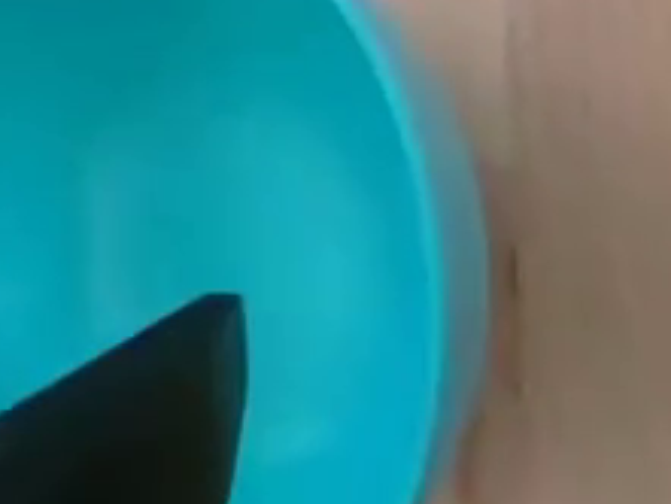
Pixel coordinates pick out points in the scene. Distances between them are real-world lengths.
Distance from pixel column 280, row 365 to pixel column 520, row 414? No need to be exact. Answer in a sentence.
Measured in 3D, the distance from pixel column 520, row 414 to pixel column 280, row 365 is 2 inches.

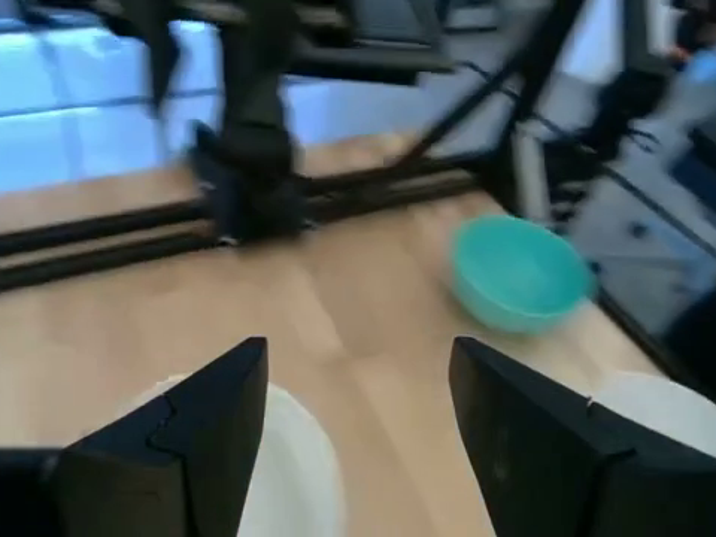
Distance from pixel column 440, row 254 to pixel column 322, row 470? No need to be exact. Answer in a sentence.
Measured in 3D, the distance from pixel column 322, row 470 to pixel column 440, row 254 is 15 inches.

